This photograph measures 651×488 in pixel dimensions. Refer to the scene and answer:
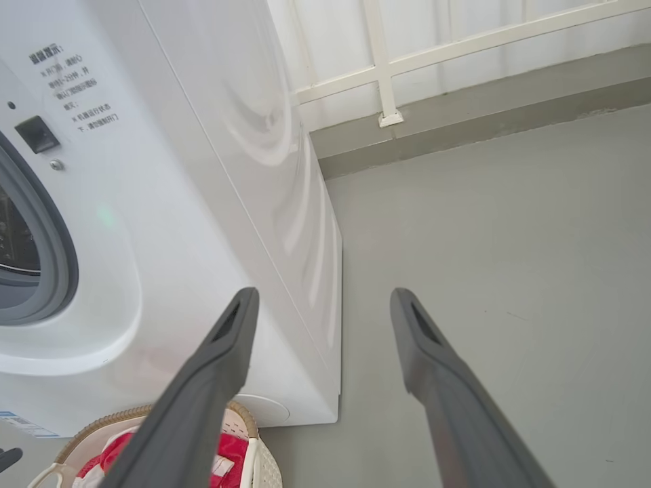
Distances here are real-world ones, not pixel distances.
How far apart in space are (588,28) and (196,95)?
1.187 m

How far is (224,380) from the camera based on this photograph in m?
0.074

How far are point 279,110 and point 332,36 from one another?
2.094ft

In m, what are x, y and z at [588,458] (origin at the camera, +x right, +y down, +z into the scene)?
(0.296, 0.241, 0.367)

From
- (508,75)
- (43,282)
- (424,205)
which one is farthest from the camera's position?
(508,75)

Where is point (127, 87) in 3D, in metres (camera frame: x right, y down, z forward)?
(-0.112, -0.089, 0.180)

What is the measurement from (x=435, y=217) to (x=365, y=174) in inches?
12.48

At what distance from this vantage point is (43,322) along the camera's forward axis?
1.193 ft

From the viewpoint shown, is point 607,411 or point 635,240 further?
point 635,240

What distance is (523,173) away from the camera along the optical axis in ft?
2.625

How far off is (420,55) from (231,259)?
3.014 ft

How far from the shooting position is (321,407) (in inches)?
16.55

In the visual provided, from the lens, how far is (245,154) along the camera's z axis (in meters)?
0.309

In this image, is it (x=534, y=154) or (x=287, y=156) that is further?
(x=534, y=154)

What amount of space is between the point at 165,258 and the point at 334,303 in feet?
1.153

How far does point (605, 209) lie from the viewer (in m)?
0.636

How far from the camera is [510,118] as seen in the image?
918 mm

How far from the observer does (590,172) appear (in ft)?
2.397

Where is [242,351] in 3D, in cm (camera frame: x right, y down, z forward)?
(-2.1, 2.7, 8.2)

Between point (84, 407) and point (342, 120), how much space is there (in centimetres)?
98.7

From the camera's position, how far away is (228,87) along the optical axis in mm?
297

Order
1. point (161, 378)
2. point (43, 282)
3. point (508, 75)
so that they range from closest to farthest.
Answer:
1. point (43, 282)
2. point (161, 378)
3. point (508, 75)

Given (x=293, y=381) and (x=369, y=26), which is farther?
(x=369, y=26)
